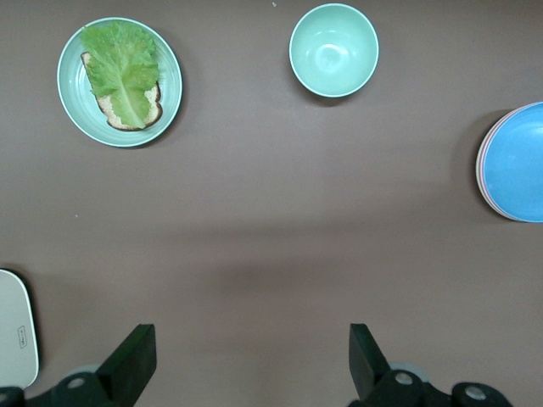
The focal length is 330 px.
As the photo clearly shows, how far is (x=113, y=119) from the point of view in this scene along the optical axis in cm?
53.3

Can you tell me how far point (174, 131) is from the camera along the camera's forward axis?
55.7cm

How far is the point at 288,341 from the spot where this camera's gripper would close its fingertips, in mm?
487

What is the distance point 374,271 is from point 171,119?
0.438 metres

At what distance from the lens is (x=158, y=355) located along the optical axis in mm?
617

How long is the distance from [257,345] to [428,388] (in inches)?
21.92

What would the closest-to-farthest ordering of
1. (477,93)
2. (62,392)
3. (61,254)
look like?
1. (62,392)
2. (477,93)
3. (61,254)

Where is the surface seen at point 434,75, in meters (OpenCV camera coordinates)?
(0.268, -0.220, 0.545)

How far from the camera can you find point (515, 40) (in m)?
0.537

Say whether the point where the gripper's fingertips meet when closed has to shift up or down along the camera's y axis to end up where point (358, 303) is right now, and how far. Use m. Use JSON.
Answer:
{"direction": "down", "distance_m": 0.114}

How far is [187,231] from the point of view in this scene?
0.582 m

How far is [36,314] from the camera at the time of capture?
0.605 m

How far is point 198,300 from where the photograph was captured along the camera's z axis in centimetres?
60.0

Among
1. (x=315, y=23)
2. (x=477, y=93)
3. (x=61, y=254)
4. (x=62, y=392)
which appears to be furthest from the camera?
(x=61, y=254)

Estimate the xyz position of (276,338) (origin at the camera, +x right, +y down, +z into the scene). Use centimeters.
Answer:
(0.4, 24.5, 61.1)

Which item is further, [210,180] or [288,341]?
[288,341]

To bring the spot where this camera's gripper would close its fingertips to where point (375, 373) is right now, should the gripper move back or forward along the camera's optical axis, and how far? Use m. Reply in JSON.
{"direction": "back", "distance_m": 0.052}

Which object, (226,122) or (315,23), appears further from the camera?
(226,122)

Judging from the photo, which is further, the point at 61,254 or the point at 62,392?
the point at 61,254

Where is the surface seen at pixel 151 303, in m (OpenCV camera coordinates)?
(-0.226, 0.178, 0.602)

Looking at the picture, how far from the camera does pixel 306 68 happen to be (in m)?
0.522

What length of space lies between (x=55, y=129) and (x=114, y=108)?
0.405ft

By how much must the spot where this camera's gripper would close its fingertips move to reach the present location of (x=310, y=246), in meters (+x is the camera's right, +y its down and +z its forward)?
(0.076, 0.007, 0.421)

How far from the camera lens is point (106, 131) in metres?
0.545

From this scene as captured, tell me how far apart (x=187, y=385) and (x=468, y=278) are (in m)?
0.564

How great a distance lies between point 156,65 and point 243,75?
139 millimetres

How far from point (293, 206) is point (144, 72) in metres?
0.324
